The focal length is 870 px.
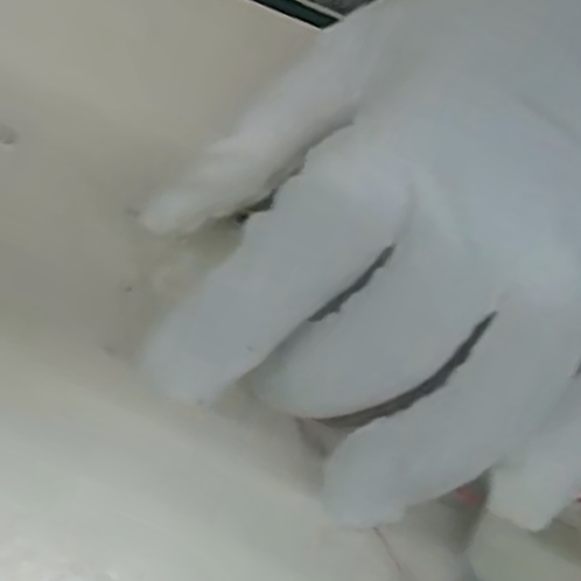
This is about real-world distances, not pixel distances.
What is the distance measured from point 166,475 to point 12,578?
4.2 centimetres

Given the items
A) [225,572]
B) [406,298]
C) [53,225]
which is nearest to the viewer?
[406,298]

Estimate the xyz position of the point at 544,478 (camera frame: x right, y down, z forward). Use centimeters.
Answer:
(5.2, 3.9, 18.1)

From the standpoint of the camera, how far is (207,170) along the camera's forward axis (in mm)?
197

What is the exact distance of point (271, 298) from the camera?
0.585ft

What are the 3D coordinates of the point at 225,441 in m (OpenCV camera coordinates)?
(-0.016, 0.036, 0.208)

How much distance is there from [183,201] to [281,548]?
8.4cm

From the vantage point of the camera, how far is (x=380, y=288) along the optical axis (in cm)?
18.1

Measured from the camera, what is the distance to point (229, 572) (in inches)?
7.94

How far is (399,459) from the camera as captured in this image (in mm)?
179

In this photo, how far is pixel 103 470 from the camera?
205 mm

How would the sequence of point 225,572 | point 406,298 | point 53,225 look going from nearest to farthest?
point 406,298, point 225,572, point 53,225

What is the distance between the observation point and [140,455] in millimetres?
206

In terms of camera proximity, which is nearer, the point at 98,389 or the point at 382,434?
the point at 382,434

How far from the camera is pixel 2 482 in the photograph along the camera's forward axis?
203 millimetres

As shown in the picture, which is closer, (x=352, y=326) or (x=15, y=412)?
(x=352, y=326)

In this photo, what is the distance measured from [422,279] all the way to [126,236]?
0.272ft

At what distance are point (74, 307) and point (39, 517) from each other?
0.052 meters

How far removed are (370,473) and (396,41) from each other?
9.2 cm

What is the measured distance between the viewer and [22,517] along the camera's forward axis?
7.92 inches

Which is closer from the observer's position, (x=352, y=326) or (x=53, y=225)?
(x=352, y=326)

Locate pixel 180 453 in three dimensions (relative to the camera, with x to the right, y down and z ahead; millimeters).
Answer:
(-26, 39, 207)

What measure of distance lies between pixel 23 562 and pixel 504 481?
4.33 inches
